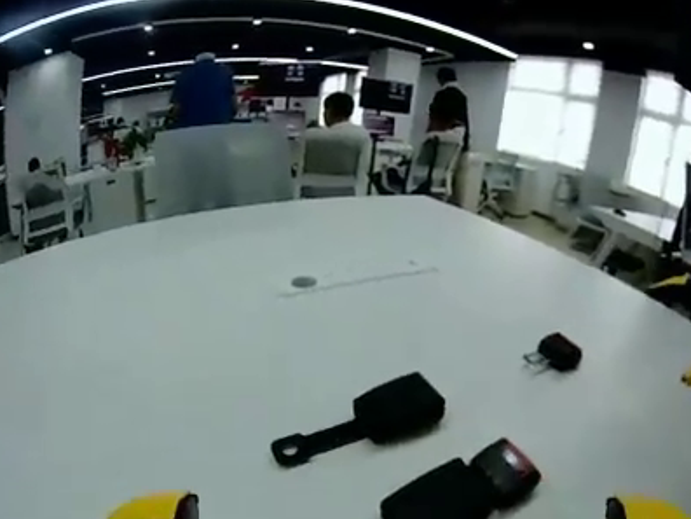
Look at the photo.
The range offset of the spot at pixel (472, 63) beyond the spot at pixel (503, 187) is 1.136 metres.
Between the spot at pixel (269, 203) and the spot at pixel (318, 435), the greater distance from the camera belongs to the spot at pixel (269, 203).
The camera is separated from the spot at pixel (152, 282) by 0.585 metres.
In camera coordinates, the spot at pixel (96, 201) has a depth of 2.483 metres.
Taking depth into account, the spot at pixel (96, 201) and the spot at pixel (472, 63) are 5.584 metres apart.
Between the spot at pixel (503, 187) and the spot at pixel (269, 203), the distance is 3.780 metres.
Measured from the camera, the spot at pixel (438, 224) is 0.970 metres away.
